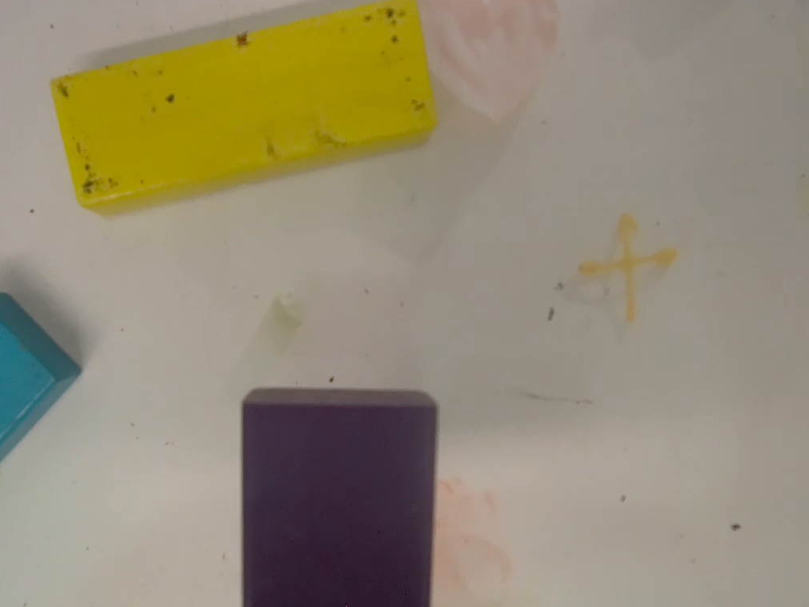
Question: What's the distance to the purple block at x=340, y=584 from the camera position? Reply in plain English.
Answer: That's 8.2 cm.

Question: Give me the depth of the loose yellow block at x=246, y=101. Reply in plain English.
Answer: The camera is 12.8 cm from the loose yellow block at x=246, y=101.

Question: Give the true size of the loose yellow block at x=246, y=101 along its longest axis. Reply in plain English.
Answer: Looks like 8.8 cm.

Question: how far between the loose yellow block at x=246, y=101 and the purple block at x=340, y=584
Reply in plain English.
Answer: I'd say 10.2 cm.

